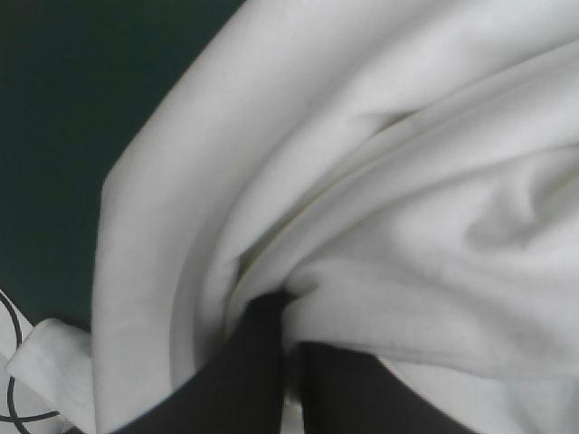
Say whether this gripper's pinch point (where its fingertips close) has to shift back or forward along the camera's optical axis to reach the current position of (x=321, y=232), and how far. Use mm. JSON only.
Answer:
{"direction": "back", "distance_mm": 24}

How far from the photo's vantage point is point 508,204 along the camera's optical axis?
0.091 meters

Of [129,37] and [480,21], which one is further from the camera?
[129,37]

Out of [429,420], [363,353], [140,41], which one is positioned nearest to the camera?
[429,420]

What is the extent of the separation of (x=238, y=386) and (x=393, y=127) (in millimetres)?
64

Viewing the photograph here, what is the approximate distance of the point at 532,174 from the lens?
3.61 inches

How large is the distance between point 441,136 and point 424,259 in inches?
1.03

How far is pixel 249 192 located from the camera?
106 millimetres

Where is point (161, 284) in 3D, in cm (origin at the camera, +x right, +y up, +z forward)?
(-3.4, -2.4, 12.0)

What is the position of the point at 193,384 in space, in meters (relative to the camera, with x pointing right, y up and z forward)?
(-0.015, -0.030, 0.072)

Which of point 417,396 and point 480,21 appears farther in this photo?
point 480,21

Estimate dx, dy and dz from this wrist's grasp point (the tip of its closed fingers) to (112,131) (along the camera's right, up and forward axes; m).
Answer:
(-0.062, 0.054, 0.033)

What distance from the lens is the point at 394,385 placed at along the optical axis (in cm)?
7.3

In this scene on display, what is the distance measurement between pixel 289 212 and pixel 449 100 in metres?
0.044

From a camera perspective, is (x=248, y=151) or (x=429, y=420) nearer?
(x=429, y=420)

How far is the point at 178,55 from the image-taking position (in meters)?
0.140

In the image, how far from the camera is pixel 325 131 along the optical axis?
0.101 metres

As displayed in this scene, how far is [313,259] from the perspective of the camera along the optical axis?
0.098m

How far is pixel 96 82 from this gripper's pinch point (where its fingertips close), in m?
0.100

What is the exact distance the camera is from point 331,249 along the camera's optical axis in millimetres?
97

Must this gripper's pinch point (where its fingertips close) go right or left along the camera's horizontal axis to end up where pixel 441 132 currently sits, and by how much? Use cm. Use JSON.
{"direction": "right", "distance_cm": 3.1}

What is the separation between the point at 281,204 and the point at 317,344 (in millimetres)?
33

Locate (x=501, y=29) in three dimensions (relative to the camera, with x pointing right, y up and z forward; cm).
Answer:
(4.5, 3.5, 9.5)

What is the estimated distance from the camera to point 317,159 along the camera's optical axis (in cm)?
10.2

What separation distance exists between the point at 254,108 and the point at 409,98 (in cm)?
3.6

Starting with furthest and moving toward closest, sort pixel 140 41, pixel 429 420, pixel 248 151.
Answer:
pixel 140 41, pixel 248 151, pixel 429 420
